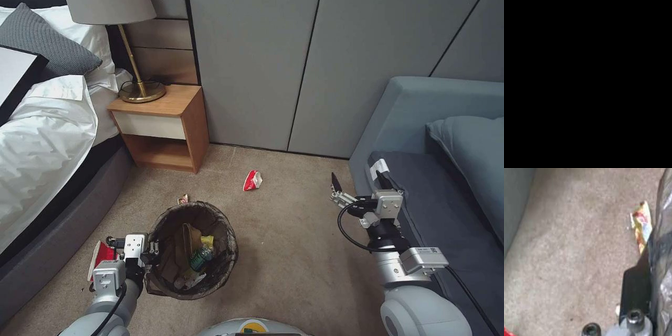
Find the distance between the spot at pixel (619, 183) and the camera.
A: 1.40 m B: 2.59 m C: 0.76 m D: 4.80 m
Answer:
C
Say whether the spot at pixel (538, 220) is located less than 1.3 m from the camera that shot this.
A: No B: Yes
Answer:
B
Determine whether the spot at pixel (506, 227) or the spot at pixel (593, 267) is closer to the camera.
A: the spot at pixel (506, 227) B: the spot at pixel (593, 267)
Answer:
B
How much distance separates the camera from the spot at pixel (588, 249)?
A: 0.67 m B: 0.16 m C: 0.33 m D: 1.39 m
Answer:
A
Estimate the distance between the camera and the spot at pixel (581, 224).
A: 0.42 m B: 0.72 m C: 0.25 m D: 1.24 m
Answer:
B
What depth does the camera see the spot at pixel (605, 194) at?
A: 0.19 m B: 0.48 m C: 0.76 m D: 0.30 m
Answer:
C
